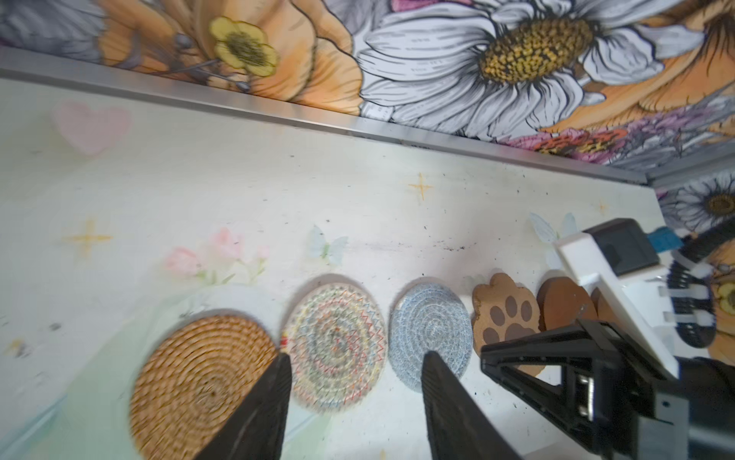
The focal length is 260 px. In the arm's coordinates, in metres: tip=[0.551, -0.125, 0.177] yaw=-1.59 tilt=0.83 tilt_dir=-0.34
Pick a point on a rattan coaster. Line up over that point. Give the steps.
Rattan coaster: pixel (333, 339)
Where the gripper would land: (299, 334)
Gap right in the picture ≈ 0.031 m
Gap up in the picture ≈ -0.005 m
Picture right, in the arm's axes = (cos(yaw), sin(yaw)) = (cos(-1.59), sin(-1.59)) = (-0.019, -1.000)
Picture up, in the arm's axes = (-sin(yaw), cos(yaw)) = (1.000, -0.019)
Move = gap right · picture right + gap up · picture up = 0.031 · (-0.019, -1.000) + (-0.005) · (1.000, -0.019) = (-0.006, -0.031) m
Goal = tip + move = (0.551, -0.125) + (-0.006, -0.031) = (0.545, -0.156) m
Distance to move = √((-0.006)² + (-0.031)²) = 0.032 m
Lined up before moving (within 0.02 m)? 0.032 ≥ 0.02, so no
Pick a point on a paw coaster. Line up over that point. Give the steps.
Paw coaster: pixel (506, 307)
Where the gripper would land: (299, 334)
Gap right in the picture ≈ 0.256 m
Gap up in the picture ≈ 0.021 m
Picture right, in the arm's axes = (cos(yaw), sin(yaw)) = (cos(-1.59), sin(-1.59)) = (-0.019, -1.000)
Picture up, in the arm's axes = (-sin(yaw), cos(yaw)) = (1.000, -0.019)
Move = gap right · picture right + gap up · picture up = 0.256 · (-0.019, -1.000) + 0.021 · (1.000, -0.019) = (0.016, -0.256) m
Goal = tip + move = (0.551, -0.125) + (0.016, -0.256) = (0.567, -0.381) m
Distance to move = √(0.016² + (-0.256)²) = 0.256 m
Lined up before moving (within 0.02 m)? 0.256 ≥ 0.02, so no
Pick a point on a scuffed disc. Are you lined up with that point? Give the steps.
Scuffed disc: pixel (430, 318)
Where the gripper would land: (299, 334)
Gap right in the picture ≈ 0.141 m
Gap up in the picture ≈ 0.011 m
Picture right, in the arm's axes = (cos(yaw), sin(yaw)) = (cos(-1.59), sin(-1.59)) = (-0.019, -1.000)
Picture up, in the arm's axes = (-sin(yaw), cos(yaw)) = (1.000, -0.019)
Move = gap right · picture right + gap up · picture up = 0.141 · (-0.019, -1.000) + 0.011 · (1.000, -0.019) = (0.008, -0.141) m
Goal = tip + move = (0.551, -0.125) + (0.008, -0.141) = (0.559, -0.266) m
Distance to move = √(0.008² + (-0.141)²) = 0.141 m
Lined up (within 0.02 m)? 0.141 ≥ 0.02, so no
